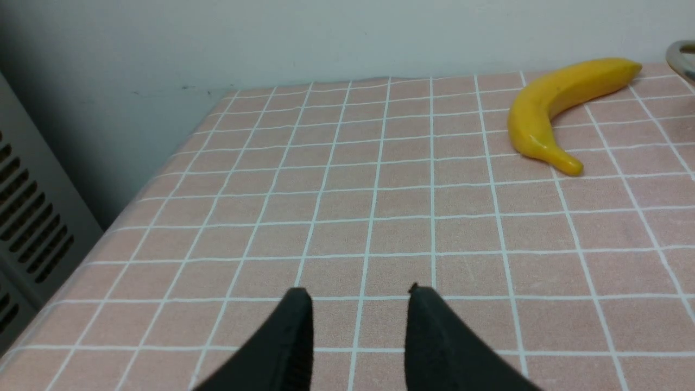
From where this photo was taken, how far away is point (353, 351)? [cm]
28.7
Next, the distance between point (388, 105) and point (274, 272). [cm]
24.6
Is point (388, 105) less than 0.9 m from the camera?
Yes.
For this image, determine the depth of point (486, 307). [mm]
298
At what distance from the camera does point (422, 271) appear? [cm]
32.8
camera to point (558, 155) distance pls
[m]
0.378
